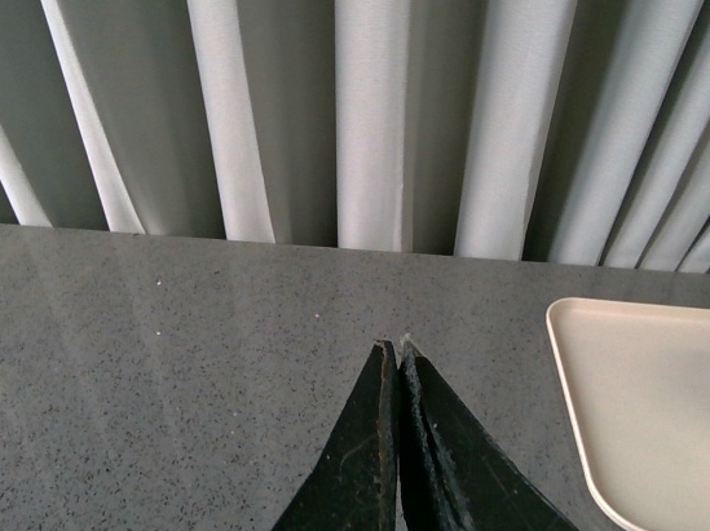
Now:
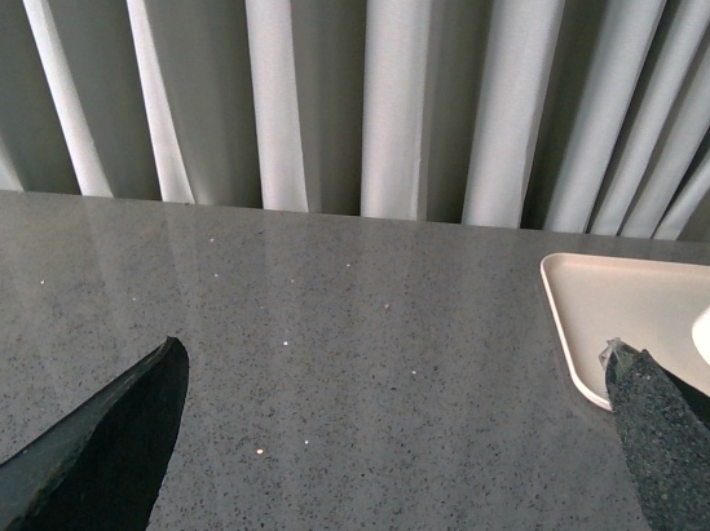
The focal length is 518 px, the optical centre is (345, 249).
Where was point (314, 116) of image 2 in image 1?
[277, 135]
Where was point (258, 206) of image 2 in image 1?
[219, 236]
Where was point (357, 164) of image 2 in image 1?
[331, 187]
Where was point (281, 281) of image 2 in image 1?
[234, 339]
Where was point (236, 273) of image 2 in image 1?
[182, 329]
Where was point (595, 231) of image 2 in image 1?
[610, 264]
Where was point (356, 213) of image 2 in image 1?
[332, 245]
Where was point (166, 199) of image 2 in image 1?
[113, 229]
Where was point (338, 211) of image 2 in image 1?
[311, 242]
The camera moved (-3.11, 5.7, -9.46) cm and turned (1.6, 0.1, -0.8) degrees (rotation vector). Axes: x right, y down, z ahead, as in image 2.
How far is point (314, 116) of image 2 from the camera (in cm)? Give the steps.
In image 1: (277, 135)
Lens distortion: small
Corrected for the turn = (277, 135) rotated by (-1.6, -0.1, 0.8) degrees = (278, 149)
Parallax in x = 278 - 314 = -36 px
Pixels from centre = 278 - 345 = -67 px
Depth = (focal length · move right - pixels from centre · move ahead) / parallax = (518 · (-3.11) - (-67) · (-9.46)) / (-36) = (-1610.98 - 633.82) / (-36) = -2244.8 / (-36) = 62.4 cm
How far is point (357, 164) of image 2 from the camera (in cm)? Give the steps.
In image 1: (331, 187)
Lens distortion: small
Corrected for the turn = (331, 187) rotated by (-1.6, -0.1, 0.8) degrees = (331, 201)
Parallax in y = 201 - 164 = 37 px
Pixels from centre = 201 - 249 = -48 px
Depth = (focal length · move down - pixels from centre · move ahead) / parallax = (518 · 5.7 - (-48) · (-9.46)) / 37 = (2952.6 - 454.08) / 37 = 2498.52 / 37 = 67.5 cm
